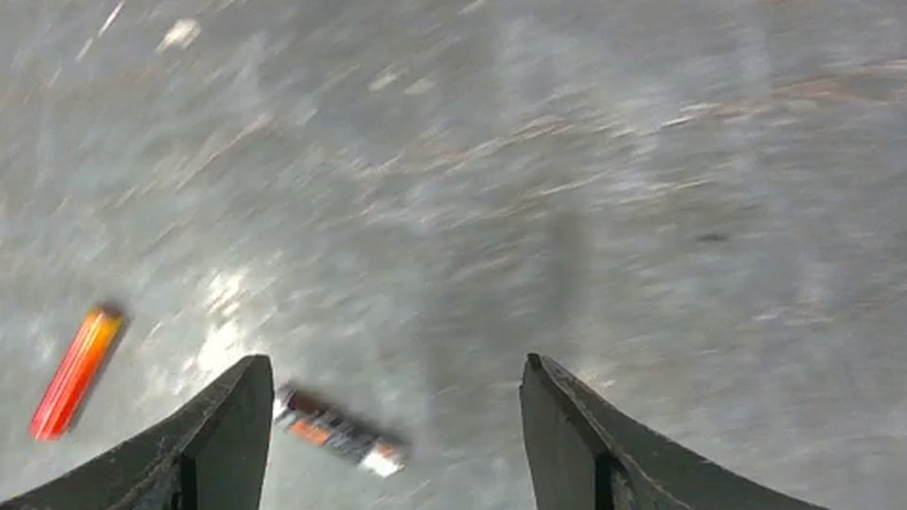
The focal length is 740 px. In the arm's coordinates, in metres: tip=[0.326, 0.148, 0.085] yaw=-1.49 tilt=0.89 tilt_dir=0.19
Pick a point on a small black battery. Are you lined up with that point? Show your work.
Small black battery: at (302, 413)
Where the gripper would land if lowered straight down: (424, 344)
Offset right in the picture ≈ -0.037 m
Offset up in the picture ≈ -0.021 m
Picture right, in the arm's axes = (cos(yaw), sin(yaw)) = (cos(-1.49), sin(-1.49)) = (0.081, -0.997)
Picture up, in the arm's axes = (-sin(yaw), cos(yaw)) = (0.997, 0.081)
Move = offset right · picture right + offset up · picture up = -0.037 · (0.081, -0.997) + (-0.021) · (0.997, 0.081) = (-0.024, 0.035) m
New position = tip + move = (0.326, 0.148) + (-0.024, 0.035) = (0.302, 0.183) m
Distance to move = √((-0.024)² + 0.035²) = 0.042 m
Lined up (within 0.02 m)? 0.042 ≥ 0.02, so no
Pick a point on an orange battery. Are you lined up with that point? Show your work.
Orange battery: at (83, 358)
Where the gripper would land if lowered straight down: (424, 344)
Offset right in the picture ≈ -0.103 m
Offset up in the picture ≈ -0.004 m
Picture right, in the arm's axes = (cos(yaw), sin(yaw)) = (cos(-1.49), sin(-1.49)) = (0.081, -0.997)
Picture up, in the arm's axes = (-sin(yaw), cos(yaw)) = (0.997, 0.081)
Move = offset right · picture right + offset up · picture up = -0.103 · (0.081, -0.997) + (-0.004) · (0.997, 0.081) = (-0.012, 0.102) m
New position = tip + move = (0.326, 0.148) + (-0.012, 0.102) = (0.314, 0.250) m
Distance to move = √((-0.012)² + 0.102²) = 0.103 m
Lined up (within 0.02 m)? 0.103 ≥ 0.02, so no
